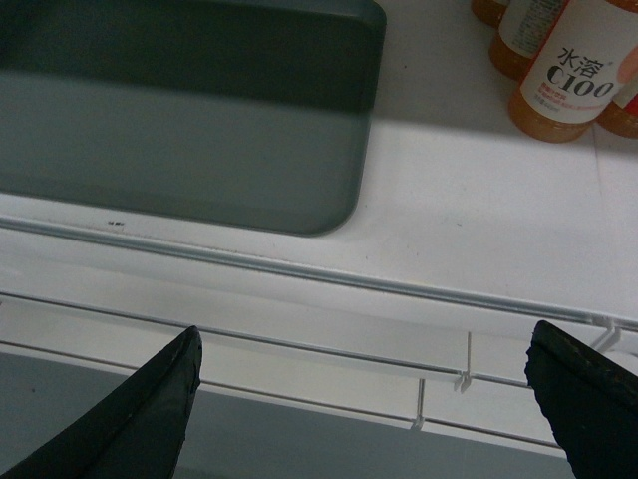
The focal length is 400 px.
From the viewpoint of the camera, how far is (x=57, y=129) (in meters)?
0.303

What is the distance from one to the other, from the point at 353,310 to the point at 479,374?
32.2 centimetres

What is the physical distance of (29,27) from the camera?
13.98 inches

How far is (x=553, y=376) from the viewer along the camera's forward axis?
0.291ft

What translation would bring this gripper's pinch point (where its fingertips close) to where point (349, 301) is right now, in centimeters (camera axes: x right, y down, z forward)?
(0.7, 1.4, 16.5)

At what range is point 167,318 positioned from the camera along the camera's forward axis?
538mm

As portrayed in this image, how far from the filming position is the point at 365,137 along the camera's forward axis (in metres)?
0.296

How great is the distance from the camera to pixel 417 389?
706 millimetres

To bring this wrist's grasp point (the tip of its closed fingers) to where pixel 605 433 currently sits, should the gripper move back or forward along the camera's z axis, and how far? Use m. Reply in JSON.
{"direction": "back", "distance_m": 0.025}

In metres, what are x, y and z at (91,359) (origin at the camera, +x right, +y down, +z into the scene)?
(-0.460, 0.223, 0.779)

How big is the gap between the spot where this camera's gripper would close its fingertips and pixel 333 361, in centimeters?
46.7

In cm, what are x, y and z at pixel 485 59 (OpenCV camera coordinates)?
(13.8, -16.1, 34.0)

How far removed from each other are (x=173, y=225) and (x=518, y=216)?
0.775 ft

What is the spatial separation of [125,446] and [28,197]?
0.283 meters

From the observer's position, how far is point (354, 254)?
260mm

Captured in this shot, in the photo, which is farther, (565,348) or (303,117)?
(303,117)

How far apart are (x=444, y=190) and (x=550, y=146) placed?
0.312ft

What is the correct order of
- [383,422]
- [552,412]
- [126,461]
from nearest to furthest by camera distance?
[126,461], [552,412], [383,422]

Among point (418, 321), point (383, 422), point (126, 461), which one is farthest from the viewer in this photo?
point (383, 422)

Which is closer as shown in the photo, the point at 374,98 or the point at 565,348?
the point at 565,348

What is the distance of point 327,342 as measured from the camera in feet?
1.706

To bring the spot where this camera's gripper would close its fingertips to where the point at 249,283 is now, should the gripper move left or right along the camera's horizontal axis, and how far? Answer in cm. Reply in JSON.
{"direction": "left", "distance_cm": 6.0}

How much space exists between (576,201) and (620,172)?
0.156 ft

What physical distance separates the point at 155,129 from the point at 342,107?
5.67 inches

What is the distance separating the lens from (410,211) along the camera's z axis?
10.86 inches

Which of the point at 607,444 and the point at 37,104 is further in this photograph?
the point at 37,104

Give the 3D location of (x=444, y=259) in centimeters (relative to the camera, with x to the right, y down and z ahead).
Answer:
(7.7, 0.9, 25.9)
